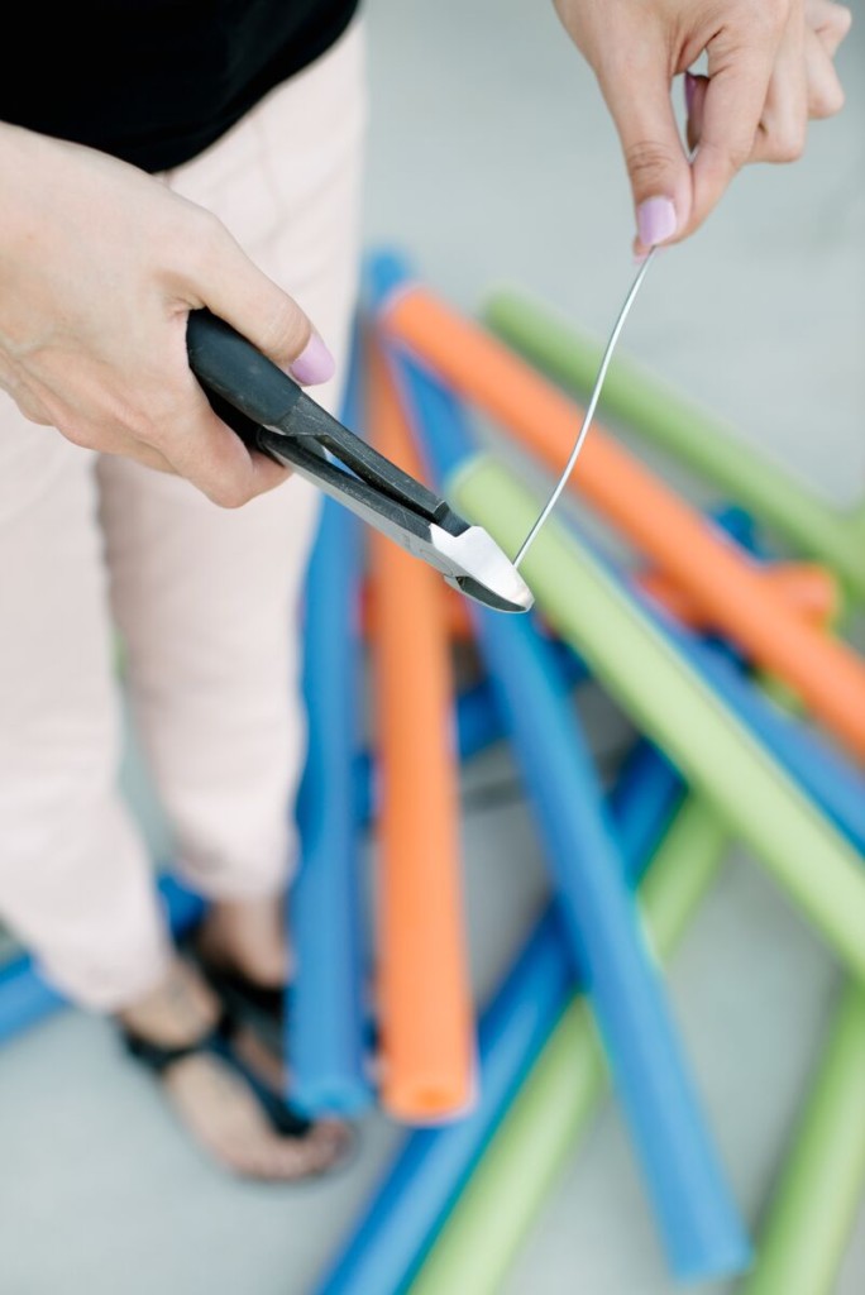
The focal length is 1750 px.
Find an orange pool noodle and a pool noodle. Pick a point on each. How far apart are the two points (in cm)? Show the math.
Orange pool noodle: pixel (415, 818), depth: about 138.4 cm
Pool noodle: pixel (330, 826), depth: about 141.0 cm
Gap in the image plane: about 6.9 cm
Depth gap = 141.0 - 138.4 = 2.6 cm
Straight-line distance = sqrt(gap in the image plane^2 + depth gap^2) = sqrt(6.9^2 + 2.6^2) = 7.4 cm
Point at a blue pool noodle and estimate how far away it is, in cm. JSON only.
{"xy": [595, 897], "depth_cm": 134.5}
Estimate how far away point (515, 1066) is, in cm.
135.3
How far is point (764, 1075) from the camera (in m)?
1.41
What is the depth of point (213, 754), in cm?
125.0
